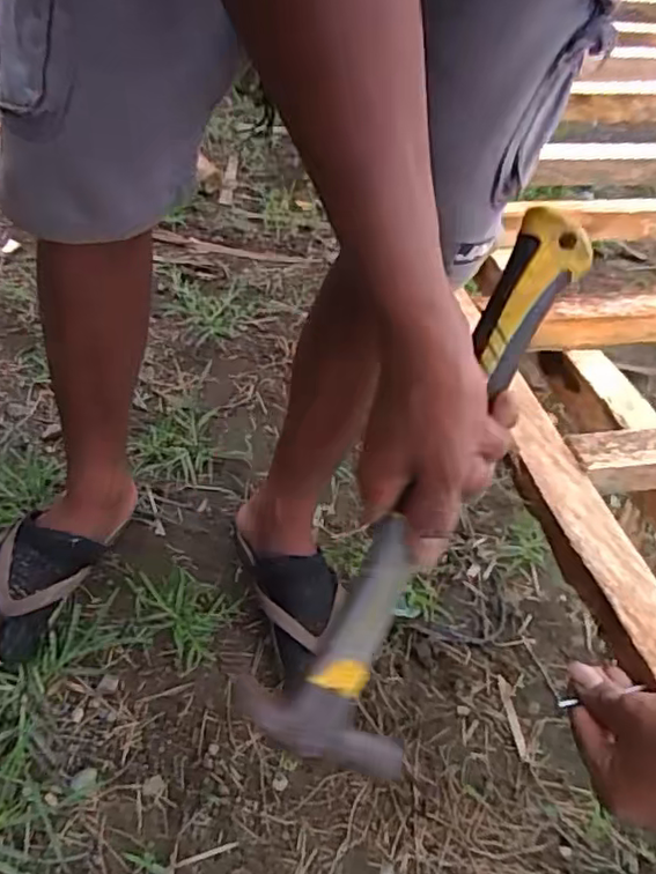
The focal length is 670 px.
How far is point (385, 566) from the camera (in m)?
0.350
